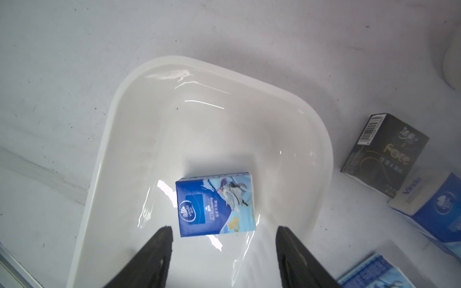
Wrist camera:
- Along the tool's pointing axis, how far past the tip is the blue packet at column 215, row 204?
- 4.3 centimetres
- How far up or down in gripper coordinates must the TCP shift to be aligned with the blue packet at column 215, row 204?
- 2.0 centimetres down
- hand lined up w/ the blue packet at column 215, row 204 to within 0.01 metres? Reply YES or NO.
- NO
